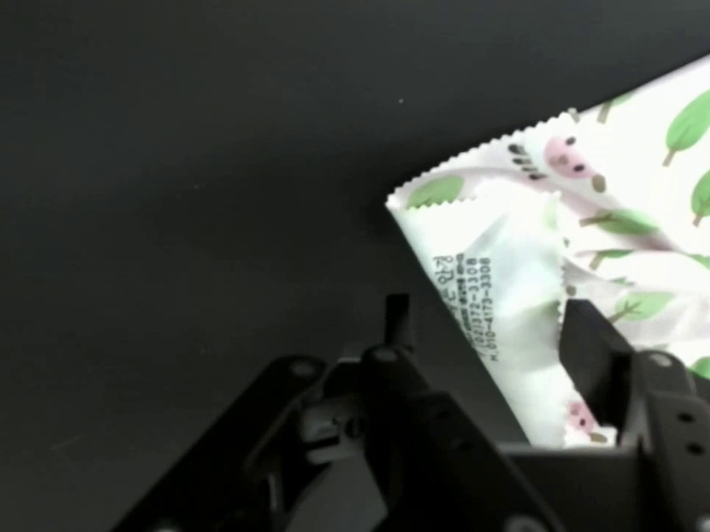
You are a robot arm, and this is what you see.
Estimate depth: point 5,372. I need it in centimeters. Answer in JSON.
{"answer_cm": 22.0}
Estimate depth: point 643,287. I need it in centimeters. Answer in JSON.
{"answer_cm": 15.7}
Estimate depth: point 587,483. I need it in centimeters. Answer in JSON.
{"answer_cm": 8.6}
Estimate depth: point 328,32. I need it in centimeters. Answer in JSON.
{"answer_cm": 15.5}
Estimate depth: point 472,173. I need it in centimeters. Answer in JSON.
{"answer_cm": 16.3}
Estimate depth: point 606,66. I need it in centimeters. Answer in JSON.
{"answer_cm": 14.9}
